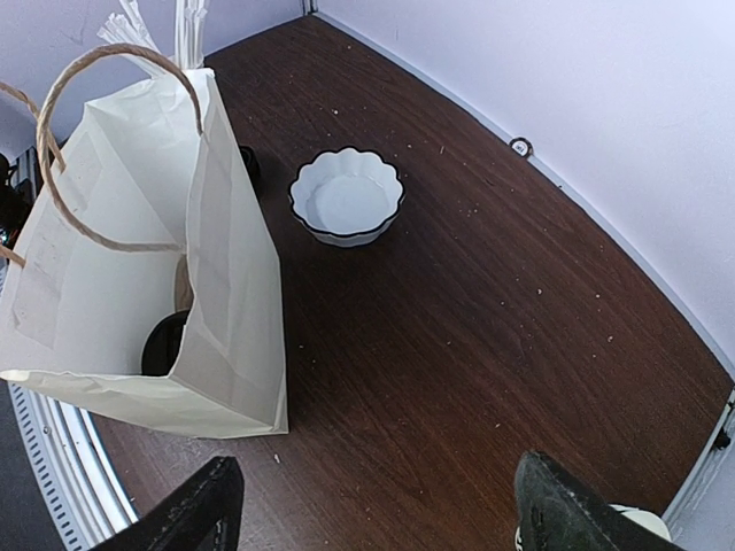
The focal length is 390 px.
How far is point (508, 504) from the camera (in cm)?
34.0
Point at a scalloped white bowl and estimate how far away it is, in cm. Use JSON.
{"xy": [346, 195], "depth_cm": 50.0}
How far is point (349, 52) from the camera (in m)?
0.681
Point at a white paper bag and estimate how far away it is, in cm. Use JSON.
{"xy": [146, 180], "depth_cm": 29.9}
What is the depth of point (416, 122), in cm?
58.2
